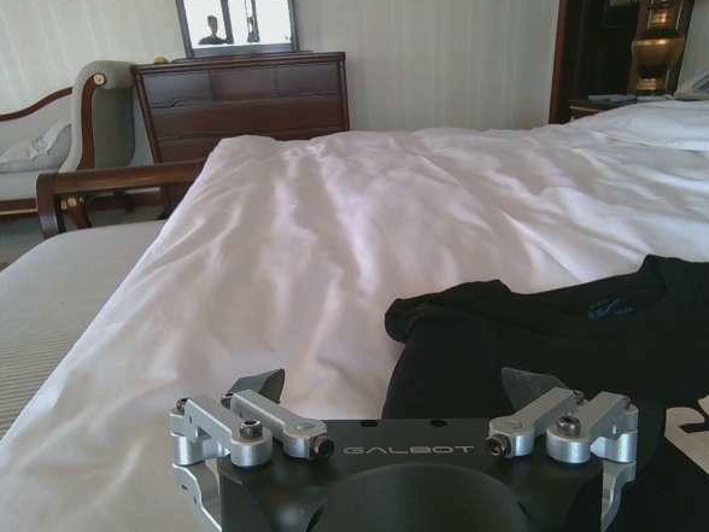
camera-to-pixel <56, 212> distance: 133 centimeters.
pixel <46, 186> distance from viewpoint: 133 centimeters.
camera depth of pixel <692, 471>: 23 centimeters.
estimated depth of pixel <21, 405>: 61 centimeters.
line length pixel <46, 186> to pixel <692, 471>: 153 centimeters.
